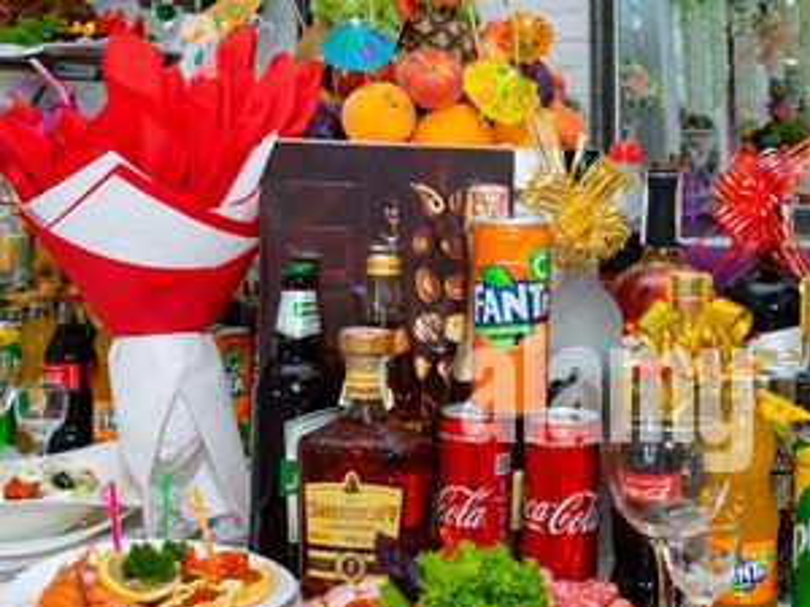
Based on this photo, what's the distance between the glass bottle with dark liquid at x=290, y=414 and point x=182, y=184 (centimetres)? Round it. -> 22 cm
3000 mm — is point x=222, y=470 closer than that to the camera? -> yep
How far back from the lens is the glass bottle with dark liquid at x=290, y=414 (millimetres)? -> 1579 mm
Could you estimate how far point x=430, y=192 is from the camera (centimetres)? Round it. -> 162 cm
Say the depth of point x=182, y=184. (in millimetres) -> 1638 mm
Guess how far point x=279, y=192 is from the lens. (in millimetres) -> 1624 mm
